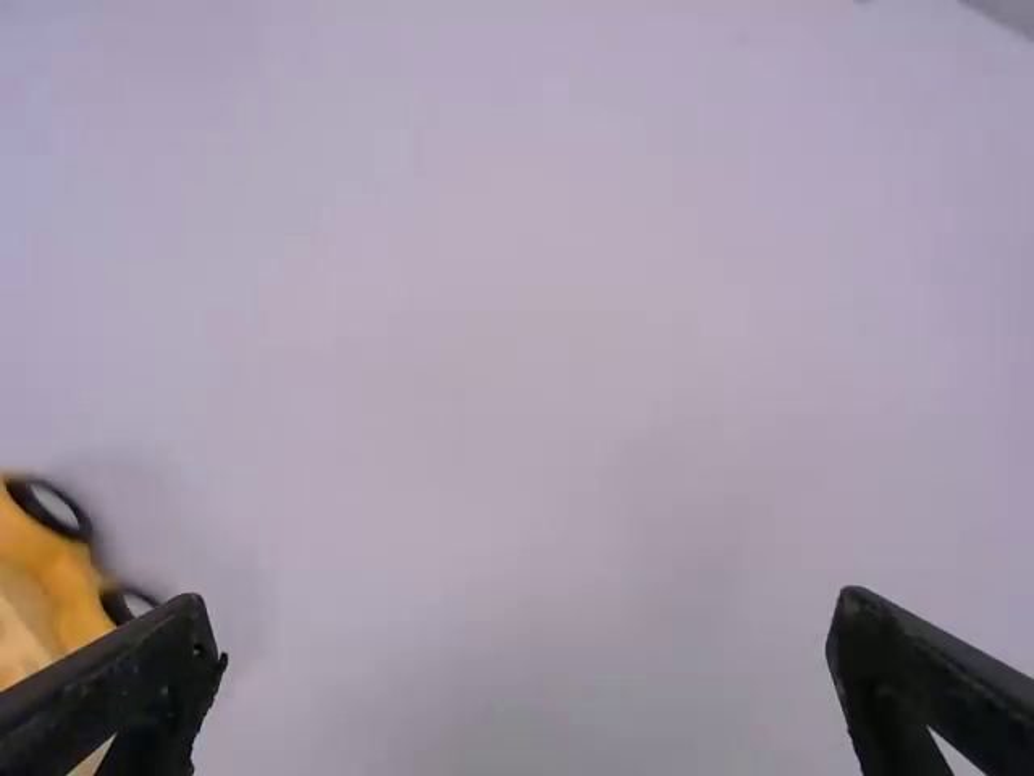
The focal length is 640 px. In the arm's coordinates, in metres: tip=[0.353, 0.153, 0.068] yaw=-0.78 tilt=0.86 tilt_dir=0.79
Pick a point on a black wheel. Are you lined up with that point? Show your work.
Black wheel: at (23, 489)
Where the gripper would land if lowered straight down: (523, 649)
Offset right in the picture ≈ -0.148 m
Offset up in the picture ≈ 0.043 m
Picture right, in the arm's axes = (cos(yaw), sin(yaw)) = (cos(-0.78), sin(-0.78)) = (0.711, -0.703)
Picture up, in the arm's axes = (-sin(yaw), cos(yaw)) = (0.703, 0.711)
Move = offset right × picture right + offset up × picture up = -0.148 × (0.711, -0.703) + 0.043 × (0.703, 0.711) = (-0.075, 0.135) m
Goal = tip + move = (0.353, 0.153) + (-0.075, 0.135) = (0.278, 0.288) m
Length of the move = √((-0.075)² + 0.135²) = 0.154 m
Lined up (within 0.02 m)? 0.154 ≥ 0.02, so no
